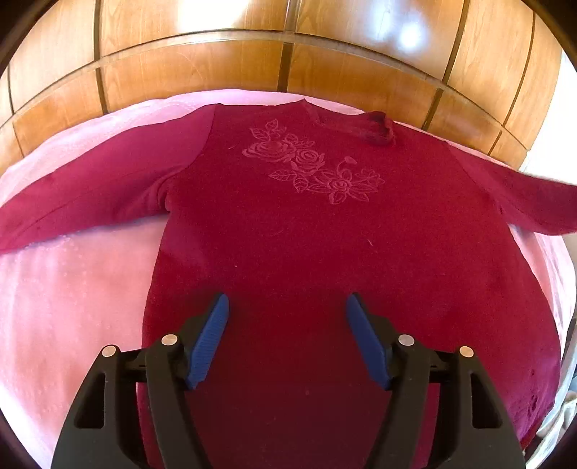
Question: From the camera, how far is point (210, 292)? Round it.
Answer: 5in

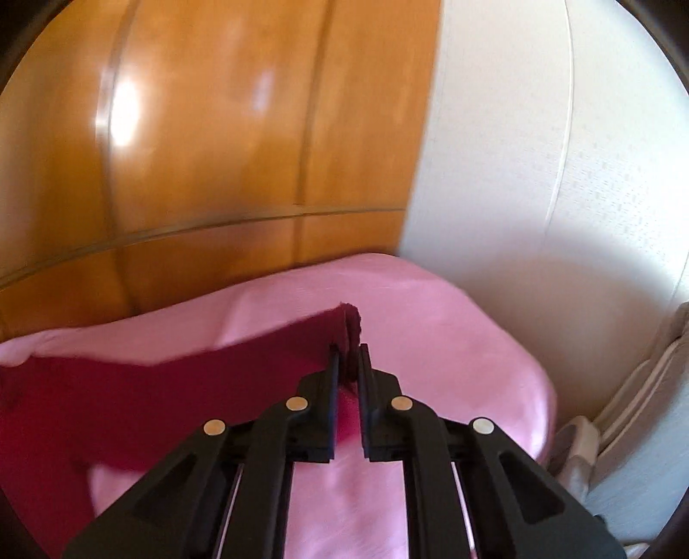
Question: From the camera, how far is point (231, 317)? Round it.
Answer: 18in

